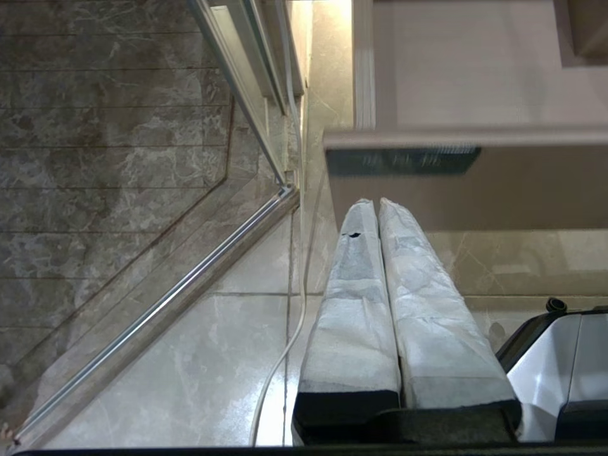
In camera coordinates, the point at x=117, y=57 has a depth of 735 mm.
Seen from the camera, the point at x=47, y=147 lies at a depth of 699 mm.
The point at x=215, y=434 has a depth from the camera of 574 mm.
Along the camera's viewing axis, the point at x=282, y=217 is 645 mm out.
The camera sees the point at x=188, y=218 at a depth of 643 mm.
The depth of the point at x=606, y=327 is 359 mm.
The camera sees the point at x=26, y=348 at a depth of 631 mm.
The distance separating the point at x=215, y=434 and the point at x=188, y=218 is roughly 312 mm.
